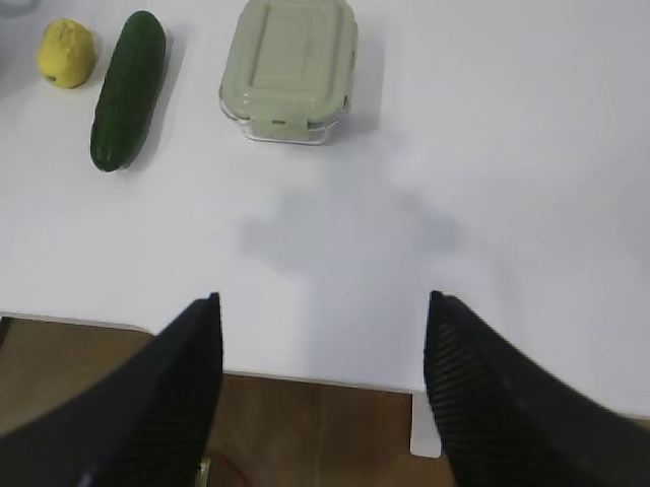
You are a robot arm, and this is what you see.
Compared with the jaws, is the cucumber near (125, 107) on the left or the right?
Pretty sure it's left.

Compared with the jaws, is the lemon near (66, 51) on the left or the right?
Pretty sure it's left.

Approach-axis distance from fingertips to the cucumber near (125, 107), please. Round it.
Close to 13 in.

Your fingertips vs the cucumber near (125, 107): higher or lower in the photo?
The fingertips are lower in the photo.

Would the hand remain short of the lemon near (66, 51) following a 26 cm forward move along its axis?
yes

